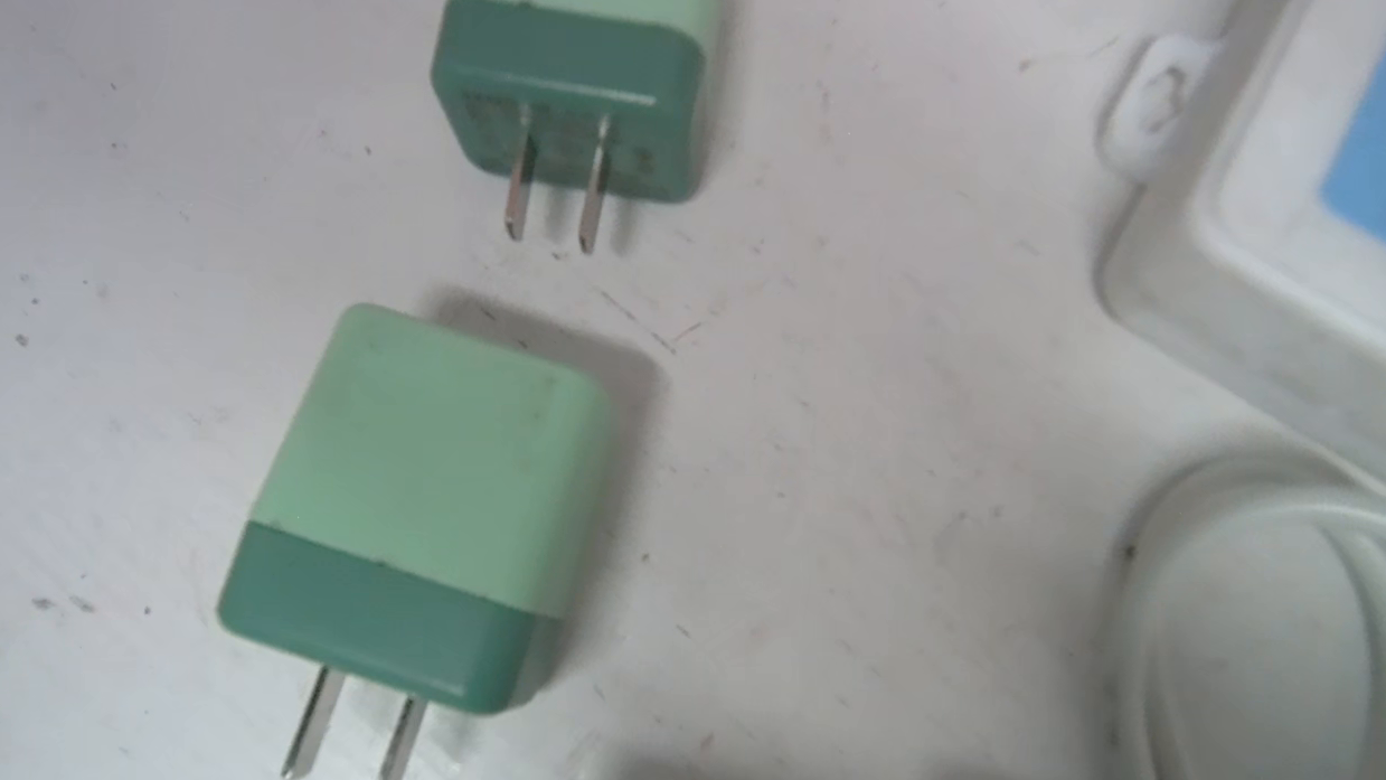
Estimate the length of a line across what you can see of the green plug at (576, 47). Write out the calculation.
Real span ~ 4.1 cm
Edges: (440, 28), (708, 66)
Span in pixels = sqrt((708 - 440)**2 + (66 - 28)**2) = 271 px
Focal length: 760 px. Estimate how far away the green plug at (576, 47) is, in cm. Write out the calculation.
Distance from the camera = focal length * real span / span in pixels = 760 * 4.1 / 271 = 11.5 cm
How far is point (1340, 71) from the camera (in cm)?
10.7
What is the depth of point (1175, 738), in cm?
11.7
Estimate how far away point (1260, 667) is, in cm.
12.1
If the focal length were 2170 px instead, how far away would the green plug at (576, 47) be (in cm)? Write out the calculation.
Distance from the camera = focal length * real span / span in pixels = 2170 * 4.1 / 271 = 32.8 cm
